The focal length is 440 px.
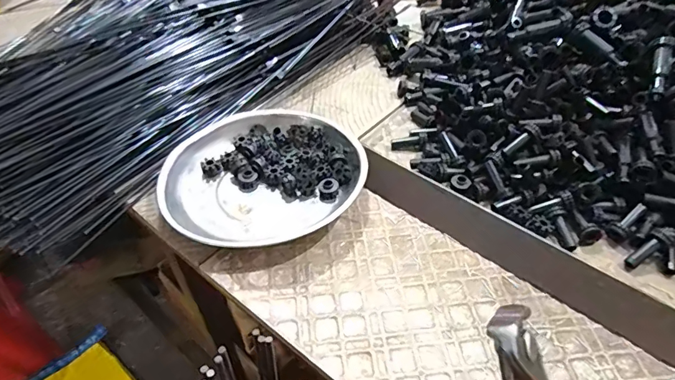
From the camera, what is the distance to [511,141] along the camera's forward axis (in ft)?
1.40

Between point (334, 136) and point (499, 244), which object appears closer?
point (499, 244)

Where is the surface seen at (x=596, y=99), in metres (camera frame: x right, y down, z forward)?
(0.264, -0.092, 0.452)

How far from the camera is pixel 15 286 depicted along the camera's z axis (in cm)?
126.3

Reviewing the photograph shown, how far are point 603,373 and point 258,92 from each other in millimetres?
424

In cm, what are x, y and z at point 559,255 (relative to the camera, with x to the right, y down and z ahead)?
(17.4, 5.1, 34.6)

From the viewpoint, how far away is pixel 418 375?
30.2cm

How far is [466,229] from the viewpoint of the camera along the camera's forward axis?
0.38 meters

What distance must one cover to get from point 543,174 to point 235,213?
0.29 m

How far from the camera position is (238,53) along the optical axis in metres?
0.53

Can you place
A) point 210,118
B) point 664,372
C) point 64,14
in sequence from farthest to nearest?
point 64,14, point 210,118, point 664,372

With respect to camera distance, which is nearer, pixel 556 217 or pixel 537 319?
pixel 537 319

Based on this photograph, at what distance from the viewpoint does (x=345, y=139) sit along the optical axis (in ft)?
1.48

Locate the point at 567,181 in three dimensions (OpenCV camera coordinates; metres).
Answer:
(0.215, -0.008, 0.414)

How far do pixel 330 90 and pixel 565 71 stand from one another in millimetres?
267

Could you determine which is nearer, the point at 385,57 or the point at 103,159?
the point at 103,159

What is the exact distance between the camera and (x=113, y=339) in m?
1.15

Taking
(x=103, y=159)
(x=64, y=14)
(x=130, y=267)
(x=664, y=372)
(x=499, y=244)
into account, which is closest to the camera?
(x=664, y=372)

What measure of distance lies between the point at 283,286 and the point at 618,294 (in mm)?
252

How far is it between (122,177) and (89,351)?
2.939 feet

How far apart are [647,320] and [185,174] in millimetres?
399

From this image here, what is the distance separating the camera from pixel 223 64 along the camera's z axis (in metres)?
0.52

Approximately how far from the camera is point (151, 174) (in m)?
0.44
